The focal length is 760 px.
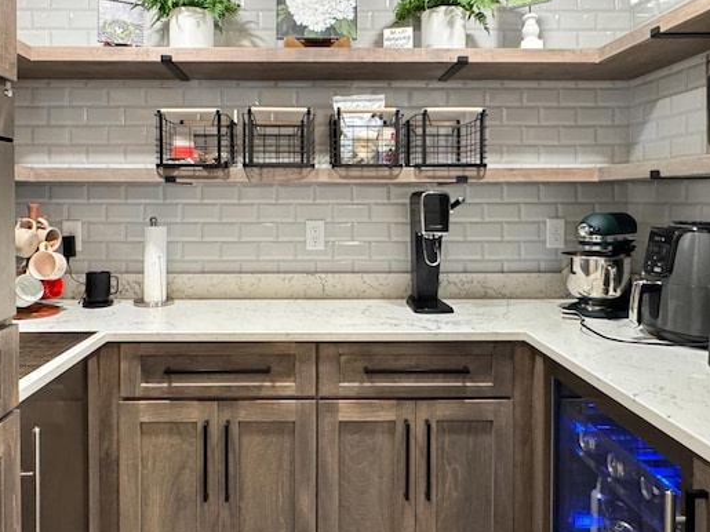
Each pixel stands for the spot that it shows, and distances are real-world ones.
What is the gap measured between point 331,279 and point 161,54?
1.03 metres

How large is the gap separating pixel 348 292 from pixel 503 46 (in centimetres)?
114

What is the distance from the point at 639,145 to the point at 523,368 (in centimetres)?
115

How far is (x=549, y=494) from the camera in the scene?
2.18 metres

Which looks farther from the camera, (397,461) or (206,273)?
(206,273)

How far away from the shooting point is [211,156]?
2779 millimetres

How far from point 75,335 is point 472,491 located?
127cm

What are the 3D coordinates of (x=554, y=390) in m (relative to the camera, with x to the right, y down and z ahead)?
(0.57, 0.35, 2.16)

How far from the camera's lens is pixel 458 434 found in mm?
2306

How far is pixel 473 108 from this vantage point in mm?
2760

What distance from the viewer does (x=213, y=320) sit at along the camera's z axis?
8.04 ft

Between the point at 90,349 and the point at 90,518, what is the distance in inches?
20.1

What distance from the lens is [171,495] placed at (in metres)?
2.26

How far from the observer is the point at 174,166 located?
8.51ft

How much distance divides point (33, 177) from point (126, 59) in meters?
0.52

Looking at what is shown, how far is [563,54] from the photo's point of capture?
8.70 ft

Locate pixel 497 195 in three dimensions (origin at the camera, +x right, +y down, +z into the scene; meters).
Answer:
(0.56, -0.28, 2.99)

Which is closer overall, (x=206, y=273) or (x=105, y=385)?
(x=105, y=385)

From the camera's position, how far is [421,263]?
266 cm

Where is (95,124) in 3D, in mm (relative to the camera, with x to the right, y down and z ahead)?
(-997, -544, 2900)

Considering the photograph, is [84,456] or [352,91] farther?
[352,91]
